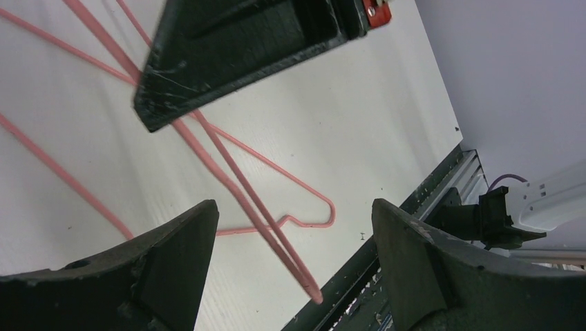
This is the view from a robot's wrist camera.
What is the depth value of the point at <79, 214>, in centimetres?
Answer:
approximately 20.7 cm
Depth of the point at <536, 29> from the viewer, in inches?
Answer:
approximately 23.6 in
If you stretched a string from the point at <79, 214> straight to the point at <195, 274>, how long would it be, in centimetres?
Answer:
approximately 14.7 cm
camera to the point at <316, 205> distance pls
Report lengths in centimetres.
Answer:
approximately 35.9 cm
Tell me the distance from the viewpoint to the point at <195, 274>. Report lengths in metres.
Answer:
approximately 0.114 m
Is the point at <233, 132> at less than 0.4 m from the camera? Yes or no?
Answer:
yes
